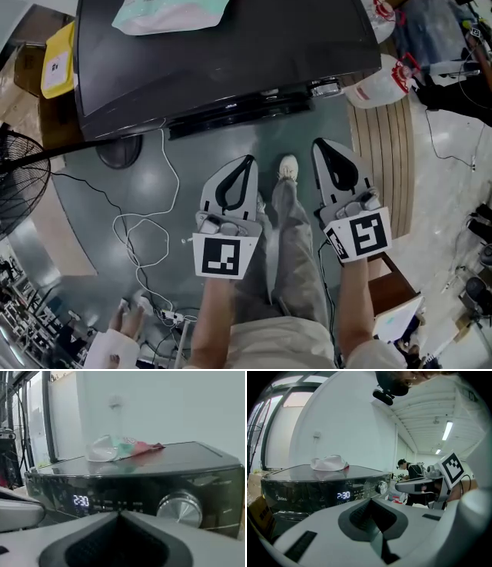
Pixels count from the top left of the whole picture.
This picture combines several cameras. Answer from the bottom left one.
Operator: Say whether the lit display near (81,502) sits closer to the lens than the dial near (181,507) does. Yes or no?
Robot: No
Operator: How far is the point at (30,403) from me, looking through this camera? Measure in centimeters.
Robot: Around 185.7 cm
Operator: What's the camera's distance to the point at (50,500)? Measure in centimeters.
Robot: Around 29.0 cm
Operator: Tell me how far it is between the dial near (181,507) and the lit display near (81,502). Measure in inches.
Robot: Around 7.1 in
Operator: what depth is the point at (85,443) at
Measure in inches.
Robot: Around 43.9 in
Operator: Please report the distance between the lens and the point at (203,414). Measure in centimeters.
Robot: Around 71.1 cm
